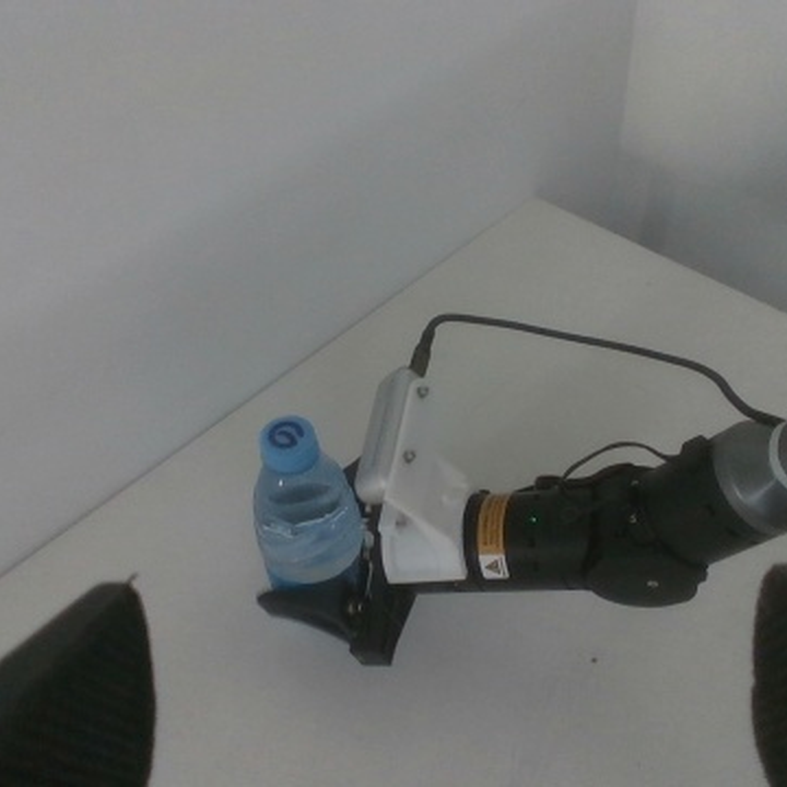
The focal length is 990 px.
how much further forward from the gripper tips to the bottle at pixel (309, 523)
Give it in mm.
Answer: 394 mm
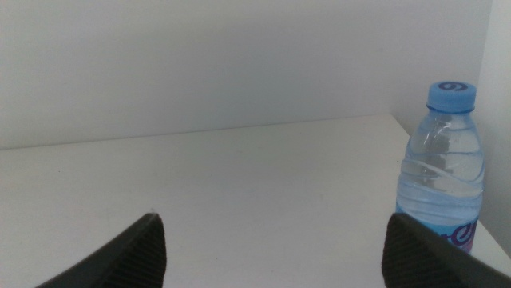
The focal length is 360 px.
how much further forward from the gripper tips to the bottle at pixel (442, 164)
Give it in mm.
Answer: 144 mm
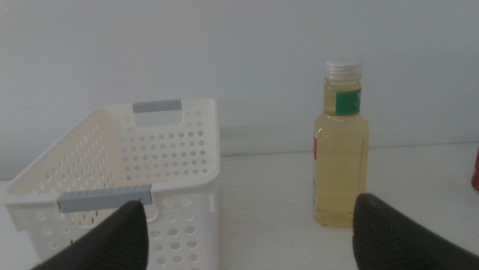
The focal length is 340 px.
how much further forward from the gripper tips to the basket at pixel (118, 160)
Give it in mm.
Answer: 369 mm
